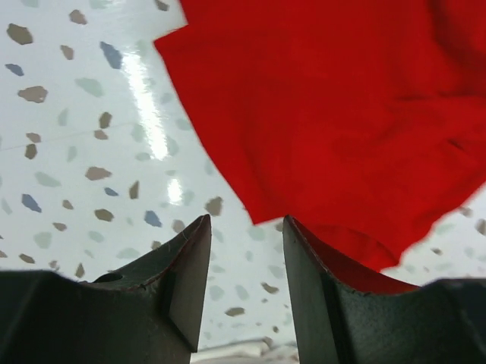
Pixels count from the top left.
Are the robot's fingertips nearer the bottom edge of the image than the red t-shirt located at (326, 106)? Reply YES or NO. YES.
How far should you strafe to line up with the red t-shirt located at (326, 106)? Right 6.1 centimetres.
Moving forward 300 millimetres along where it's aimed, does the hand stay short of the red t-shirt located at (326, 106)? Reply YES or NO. NO.
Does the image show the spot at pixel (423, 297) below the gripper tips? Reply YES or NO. YES.
